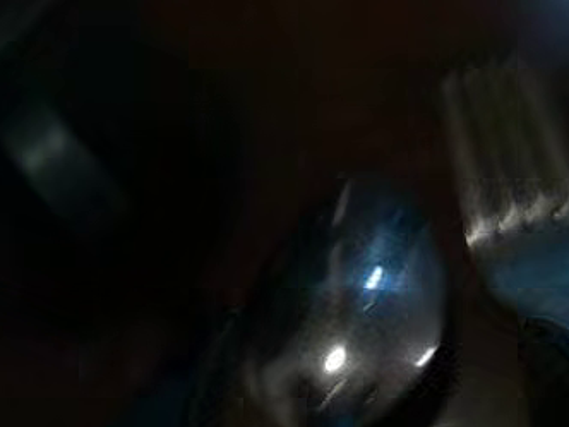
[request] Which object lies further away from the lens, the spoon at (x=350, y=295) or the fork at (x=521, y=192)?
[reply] I'd go with the fork.
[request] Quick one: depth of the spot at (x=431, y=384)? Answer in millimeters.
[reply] The depth is 132 millimeters.
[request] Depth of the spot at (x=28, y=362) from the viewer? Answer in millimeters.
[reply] About 161 millimeters.
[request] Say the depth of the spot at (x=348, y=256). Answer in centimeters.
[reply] Maybe 12.4 centimeters.
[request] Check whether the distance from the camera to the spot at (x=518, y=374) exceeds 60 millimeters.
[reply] Yes
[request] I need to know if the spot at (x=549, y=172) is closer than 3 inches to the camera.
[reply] No
